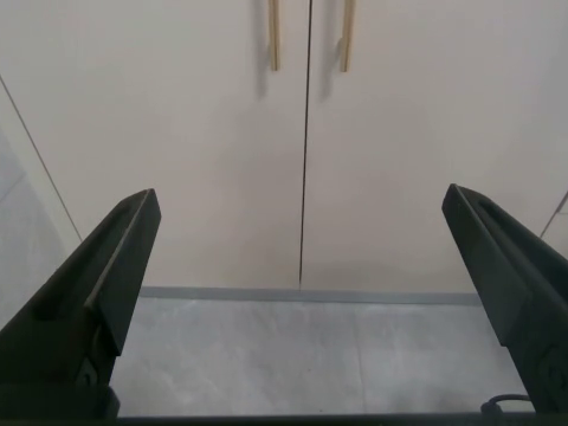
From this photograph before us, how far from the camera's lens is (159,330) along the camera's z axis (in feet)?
2.647

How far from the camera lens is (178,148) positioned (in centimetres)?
53.7

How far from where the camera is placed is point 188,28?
1.403 feet

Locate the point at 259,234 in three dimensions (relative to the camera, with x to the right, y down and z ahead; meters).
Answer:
(-0.042, 0.037, 0.655)

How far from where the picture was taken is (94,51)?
44.6 centimetres

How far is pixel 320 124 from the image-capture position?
0.509m

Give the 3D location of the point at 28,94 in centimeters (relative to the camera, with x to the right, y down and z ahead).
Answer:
(-32.7, -15.3, 48.3)

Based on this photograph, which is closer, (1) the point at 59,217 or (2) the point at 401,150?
(2) the point at 401,150

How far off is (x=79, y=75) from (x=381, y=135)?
39.0 centimetres

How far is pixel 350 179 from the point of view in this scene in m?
0.571

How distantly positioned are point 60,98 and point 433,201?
54.6cm

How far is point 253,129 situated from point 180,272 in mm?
350

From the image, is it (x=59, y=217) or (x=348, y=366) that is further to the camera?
(x=348, y=366)

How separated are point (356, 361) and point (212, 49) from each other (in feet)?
2.030

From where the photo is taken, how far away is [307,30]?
0.428 metres

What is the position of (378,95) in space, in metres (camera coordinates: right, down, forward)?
(0.116, -0.146, 0.480)

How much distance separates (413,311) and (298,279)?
29.2 centimetres

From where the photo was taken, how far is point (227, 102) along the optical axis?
1.602ft

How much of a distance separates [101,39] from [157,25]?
71 mm

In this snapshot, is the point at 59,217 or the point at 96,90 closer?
the point at 96,90

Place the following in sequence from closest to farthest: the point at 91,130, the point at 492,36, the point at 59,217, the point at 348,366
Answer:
the point at 492,36
the point at 91,130
the point at 59,217
the point at 348,366

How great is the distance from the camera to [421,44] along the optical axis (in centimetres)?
43.8

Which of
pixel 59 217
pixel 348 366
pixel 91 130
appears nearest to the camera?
pixel 91 130
